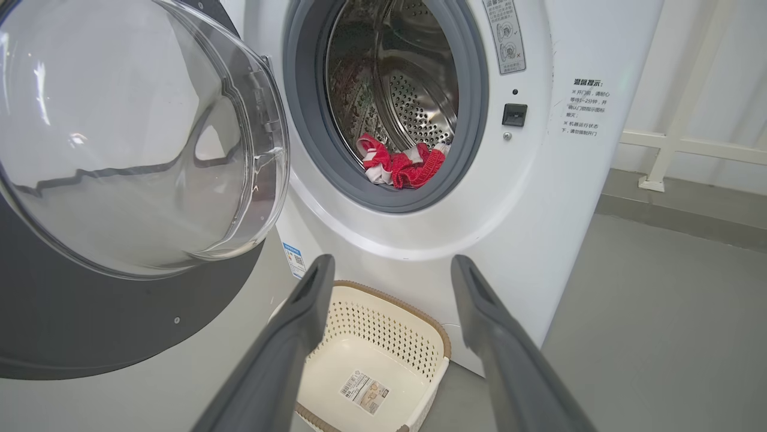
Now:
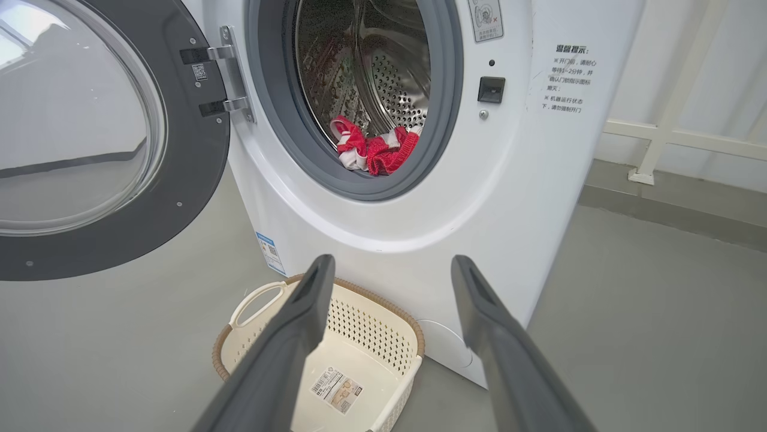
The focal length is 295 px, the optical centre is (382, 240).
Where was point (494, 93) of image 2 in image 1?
[516, 117]
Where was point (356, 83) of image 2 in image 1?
[375, 101]
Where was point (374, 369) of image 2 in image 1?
[398, 372]
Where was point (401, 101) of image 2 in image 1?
[418, 117]
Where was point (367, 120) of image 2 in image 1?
[385, 135]
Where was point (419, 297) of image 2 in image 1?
[443, 303]
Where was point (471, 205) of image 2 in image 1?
[495, 216]
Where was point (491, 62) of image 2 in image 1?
[514, 91]
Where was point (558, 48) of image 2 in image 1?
[576, 81]
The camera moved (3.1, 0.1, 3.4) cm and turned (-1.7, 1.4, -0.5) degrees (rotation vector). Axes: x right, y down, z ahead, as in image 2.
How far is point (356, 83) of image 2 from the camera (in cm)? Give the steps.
Same point in image 1: (375, 101)
Lens distortion: small
Corrected for the turn = (375, 101) rotated by (1.7, -1.4, 0.5) degrees = (369, 90)
Parallax in x = 369 - 356 = 13 px
Pixels from centre = 369 - 382 = -13 px
Depth = (focal length * move right - pixels from centre * move ahead) / parallax = (295 * 3.1 - (-13) * 3.4) / 13 = (914.5 - (-44.2)) / 13 = 958.7 / 13 = 73.7 cm
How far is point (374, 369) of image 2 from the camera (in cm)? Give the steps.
Same point in image 1: (398, 372)
Lens distortion: small
Corrected for the turn = (398, 372) rotated by (1.7, -1.4, 0.5) degrees = (390, 362)
Parallax in x = 390 - 374 = 16 px
Pixels from centre = 390 - 382 = 8 px
Depth = (focal length * move right - pixels from centre * move ahead) / parallax = (295 * 3.1 - 8 * 3.4) / 16 = (914.5 - 27.2) / 16 = 887.3 / 16 = 55.5 cm
